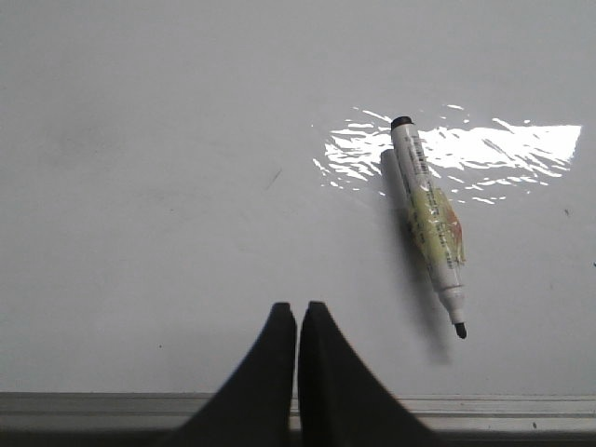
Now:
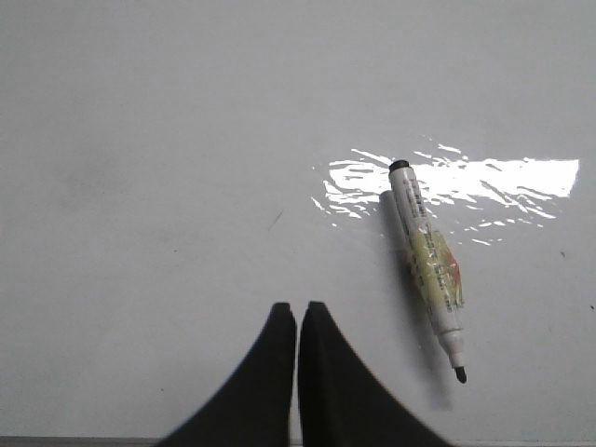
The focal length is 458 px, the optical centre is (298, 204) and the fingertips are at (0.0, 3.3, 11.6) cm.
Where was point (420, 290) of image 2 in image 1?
[420, 247]
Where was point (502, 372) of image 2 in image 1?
[502, 328]
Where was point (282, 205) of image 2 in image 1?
[281, 164]
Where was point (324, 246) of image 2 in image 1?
[323, 205]
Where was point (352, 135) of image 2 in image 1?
[353, 93]
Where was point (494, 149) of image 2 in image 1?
[497, 109]
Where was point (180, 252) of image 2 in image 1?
[176, 212]
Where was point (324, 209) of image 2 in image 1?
[324, 169]
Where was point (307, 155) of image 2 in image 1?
[306, 114]
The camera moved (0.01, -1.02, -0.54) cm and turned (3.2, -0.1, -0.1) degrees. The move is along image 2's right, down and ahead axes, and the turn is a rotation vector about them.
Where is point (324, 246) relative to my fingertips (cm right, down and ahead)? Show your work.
In image 1: (323, 205)
Lens distortion: small
Corrected for the turn = (323, 205) rotated by (-3.2, 0.1, 0.1) degrees = (324, 231)
Disparity in y = 231 - 246 = -15 px
Pixels from centre = 231 - 204 = 27 px
Depth = (focal length * move down - pixels from centre * move ahead) / disparity = (458 * (-1.02) - 27 * (-0.54)) / (-15) = (-467.16 - (-14.58)) / (-15) = -452.58 / (-15) = 30.2 cm
Right of the camera = (x - centre x) * depth / focal length = (324 - 298) * 30.2 / 458 = 1.7 cm
Down from the camera = (y - centre y) * depth / focal length = (246 - 204) * 30.2 / 458 = 2.8 cm
From the fingertips = (right, down, depth) - fingertips = (1.7, 2.8, 30.2) - (0.0, 3.3, 11.6) = (1.7, -0.5, 18.6) cm
Between the fingers? no
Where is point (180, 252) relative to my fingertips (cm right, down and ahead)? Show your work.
In image 1: (176, 212)
Lens distortion: small
Corrected for the turn = (176, 212) rotated by (-3.2, 0.1, 0.1) degrees = (177, 237)
Disparity in y = 237 - 252 = -15 px
Pixels from centre = 237 - 204 = 33 px
Depth = (focal length * move down - pixels from centre * move ahead) / disparity = (458 * (-1.02) - 33 * (-0.54)) / (-15) = (-467.16 - (-17.82)) / (-15) = -449.34 / (-15) = 30.0 cm
Right of the camera = (x - centre x) * depth / focal length = (180 - 298) * 30.0 / 458 = -7.7 cm
Down from the camera = (y - centre y) * depth / focal length = (252 - 204) * 30.0 / 458 = 3.1 cm
From the fingertips = (right, down, depth) - fingertips = (-7.7, 3.1, 30.0) - (0.0, 3.3, 11.6) = (-7.7, -0.2, 18.4) cm
Between the fingers? no
